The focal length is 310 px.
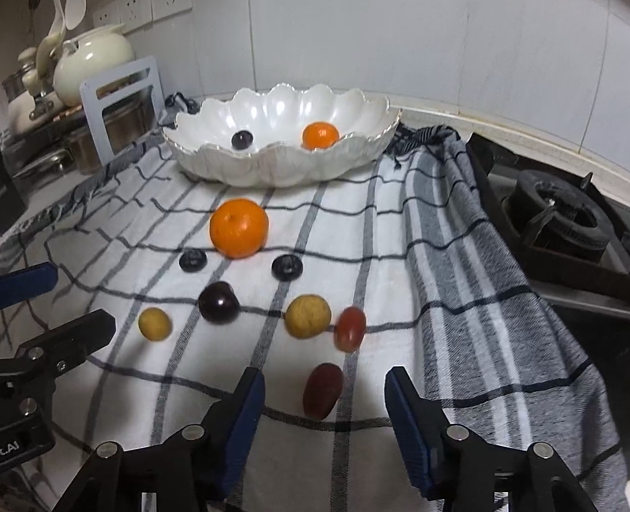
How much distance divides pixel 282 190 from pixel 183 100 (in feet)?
1.060

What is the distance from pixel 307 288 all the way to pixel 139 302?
0.130 m

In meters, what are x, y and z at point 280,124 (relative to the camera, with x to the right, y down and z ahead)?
(-0.052, -0.199, 0.428)

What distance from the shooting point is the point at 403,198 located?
283 millimetres

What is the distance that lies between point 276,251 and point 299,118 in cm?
28.3

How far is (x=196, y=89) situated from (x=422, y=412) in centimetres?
59.5

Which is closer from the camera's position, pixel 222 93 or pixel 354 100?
pixel 354 100

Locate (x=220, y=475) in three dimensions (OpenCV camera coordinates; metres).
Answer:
(-0.024, 0.053, 0.059)

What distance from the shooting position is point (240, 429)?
7.8cm

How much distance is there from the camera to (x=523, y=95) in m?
0.360

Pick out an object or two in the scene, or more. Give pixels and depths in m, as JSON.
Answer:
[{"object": "grey stand", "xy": [122, 104], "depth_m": 0.394}, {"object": "gas hob", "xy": [563, 218], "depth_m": 0.195}, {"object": "white scalloped bowl", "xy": [216, 169], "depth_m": 0.262}, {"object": "plum", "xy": [219, 301], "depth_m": 0.181}]

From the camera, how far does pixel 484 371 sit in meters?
0.146

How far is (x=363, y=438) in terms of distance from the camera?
0.437 feet

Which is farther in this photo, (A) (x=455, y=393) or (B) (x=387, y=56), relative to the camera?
(B) (x=387, y=56)

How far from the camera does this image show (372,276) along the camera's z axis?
0.215 m

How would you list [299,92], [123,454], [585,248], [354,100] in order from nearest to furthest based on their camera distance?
[123,454] → [585,248] → [354,100] → [299,92]

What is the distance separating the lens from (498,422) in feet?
0.401

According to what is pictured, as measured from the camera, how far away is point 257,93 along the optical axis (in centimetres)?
42.7
